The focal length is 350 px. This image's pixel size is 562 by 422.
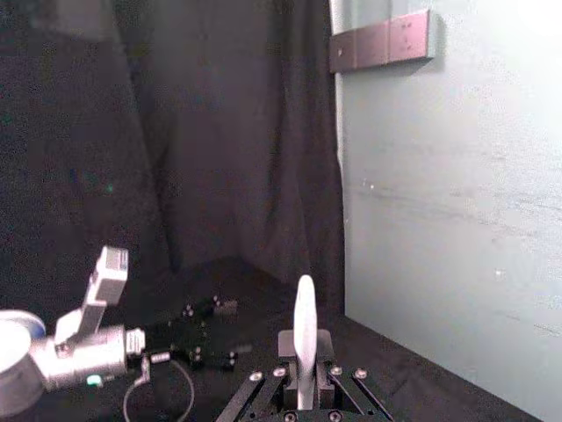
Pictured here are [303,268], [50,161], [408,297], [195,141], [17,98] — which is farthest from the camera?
[303,268]

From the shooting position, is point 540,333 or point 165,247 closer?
point 540,333

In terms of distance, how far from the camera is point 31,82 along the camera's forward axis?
0.649 m

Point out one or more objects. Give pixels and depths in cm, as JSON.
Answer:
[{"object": "handle", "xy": [306, 334], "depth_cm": 14.3}]

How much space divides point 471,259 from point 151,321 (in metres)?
0.695

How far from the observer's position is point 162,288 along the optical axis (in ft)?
2.705

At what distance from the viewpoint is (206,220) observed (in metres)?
0.914

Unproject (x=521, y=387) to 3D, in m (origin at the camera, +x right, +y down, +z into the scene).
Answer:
(0.513, 0.374, 0.730)

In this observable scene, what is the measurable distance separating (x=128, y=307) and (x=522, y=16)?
946 millimetres

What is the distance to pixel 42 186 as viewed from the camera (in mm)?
702

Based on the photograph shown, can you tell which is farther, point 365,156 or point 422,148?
point 365,156

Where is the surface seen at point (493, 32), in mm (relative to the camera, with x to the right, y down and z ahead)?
(388, -327, 624)

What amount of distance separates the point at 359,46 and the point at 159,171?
1.809ft

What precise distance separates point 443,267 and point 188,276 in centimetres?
62.1

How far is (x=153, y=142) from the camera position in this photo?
0.785m

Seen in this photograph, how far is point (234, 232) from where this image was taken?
3.160ft

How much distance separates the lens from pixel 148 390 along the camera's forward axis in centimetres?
52.2

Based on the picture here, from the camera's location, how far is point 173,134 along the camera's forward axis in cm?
80.4
